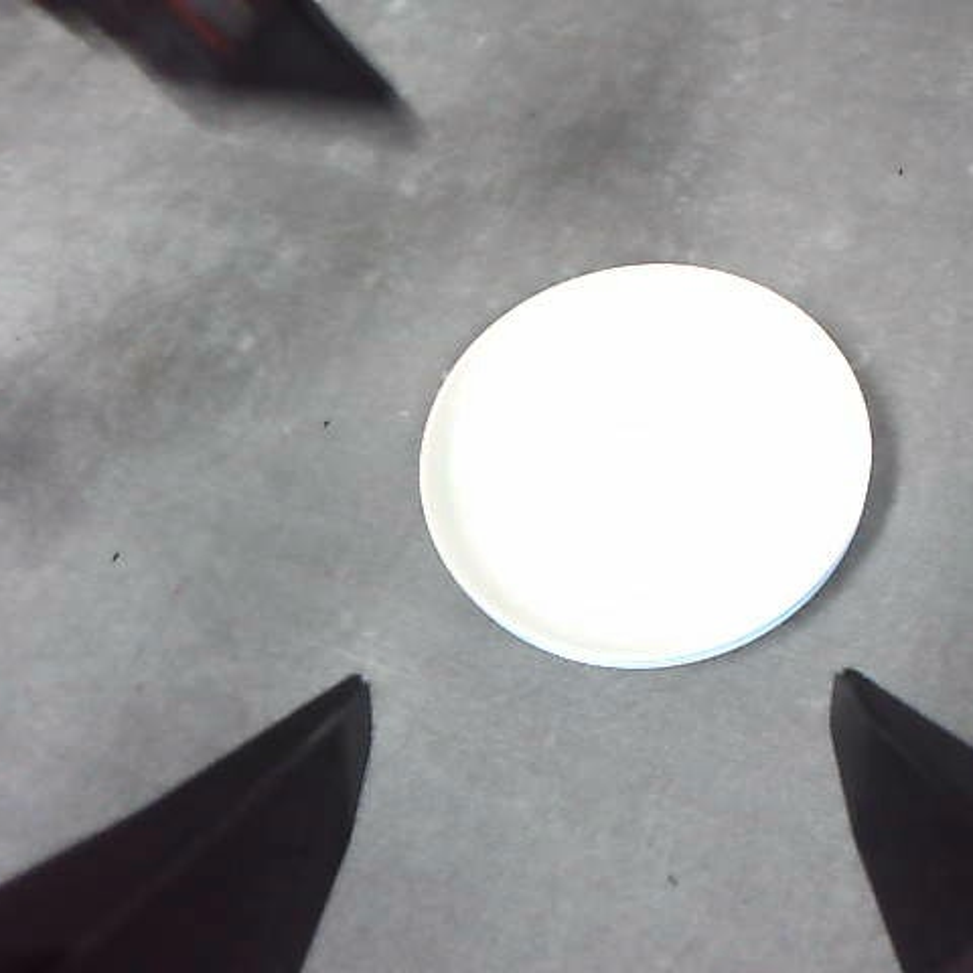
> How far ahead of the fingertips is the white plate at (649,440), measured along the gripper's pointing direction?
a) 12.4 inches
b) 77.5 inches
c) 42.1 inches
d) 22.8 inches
a
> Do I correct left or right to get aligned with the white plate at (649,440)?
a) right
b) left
a
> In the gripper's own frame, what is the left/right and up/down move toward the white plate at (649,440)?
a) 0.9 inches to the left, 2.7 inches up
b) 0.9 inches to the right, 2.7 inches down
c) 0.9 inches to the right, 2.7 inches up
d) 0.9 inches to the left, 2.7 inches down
b
